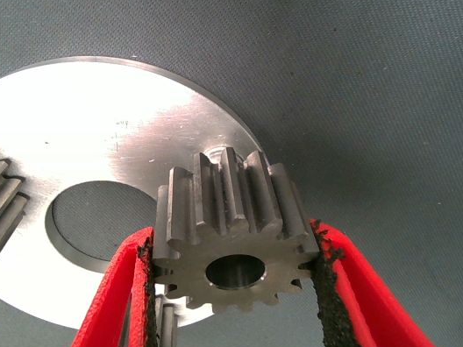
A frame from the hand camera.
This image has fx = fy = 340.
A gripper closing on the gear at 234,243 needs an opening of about 37 millimetres.
